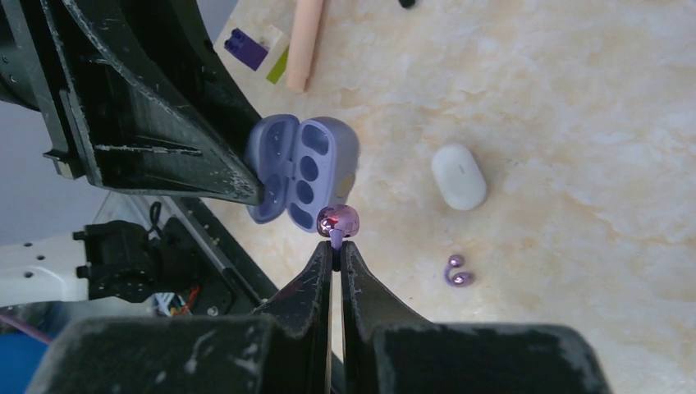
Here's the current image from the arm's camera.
the point at [677, 355] distance from lens - 248 mm
farther target (the point at [409, 54], the closed white case) - The point at [409, 54]
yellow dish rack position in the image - Not in view
dist the point at [499, 208] to the point at [662, 117] - 141 mm
